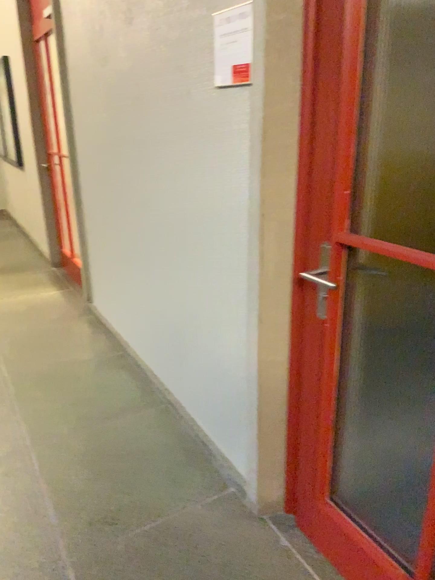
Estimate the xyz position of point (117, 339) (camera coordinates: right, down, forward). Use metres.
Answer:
(-0.65, 0.37, 3.16)

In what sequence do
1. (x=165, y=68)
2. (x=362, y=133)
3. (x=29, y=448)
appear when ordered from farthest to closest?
(x=29, y=448) > (x=165, y=68) > (x=362, y=133)

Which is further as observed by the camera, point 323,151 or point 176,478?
point 176,478

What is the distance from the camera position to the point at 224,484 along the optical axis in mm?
1951

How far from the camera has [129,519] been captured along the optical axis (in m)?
1.78

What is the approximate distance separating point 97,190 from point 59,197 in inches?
60.8

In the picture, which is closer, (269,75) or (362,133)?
(362,133)

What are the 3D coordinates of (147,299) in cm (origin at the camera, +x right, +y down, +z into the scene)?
(-37, 8, 258)

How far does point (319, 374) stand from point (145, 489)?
935 millimetres

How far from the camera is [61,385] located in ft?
8.75

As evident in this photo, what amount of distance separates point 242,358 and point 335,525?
24.2 inches

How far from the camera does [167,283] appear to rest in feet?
7.48

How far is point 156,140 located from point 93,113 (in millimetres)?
970

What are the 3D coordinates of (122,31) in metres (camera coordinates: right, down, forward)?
(-0.44, -1.17, 2.22)

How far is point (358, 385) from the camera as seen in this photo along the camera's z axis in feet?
6.54

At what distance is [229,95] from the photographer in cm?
153

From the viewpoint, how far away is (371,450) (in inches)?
78.1

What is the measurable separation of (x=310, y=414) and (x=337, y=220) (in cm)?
63

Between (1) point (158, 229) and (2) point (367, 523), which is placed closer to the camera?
(2) point (367, 523)

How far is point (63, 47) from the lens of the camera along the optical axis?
3230 mm

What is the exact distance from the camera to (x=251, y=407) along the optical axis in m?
1.69

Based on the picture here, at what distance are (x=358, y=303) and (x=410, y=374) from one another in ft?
2.68

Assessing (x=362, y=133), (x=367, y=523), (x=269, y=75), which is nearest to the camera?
(x=362, y=133)
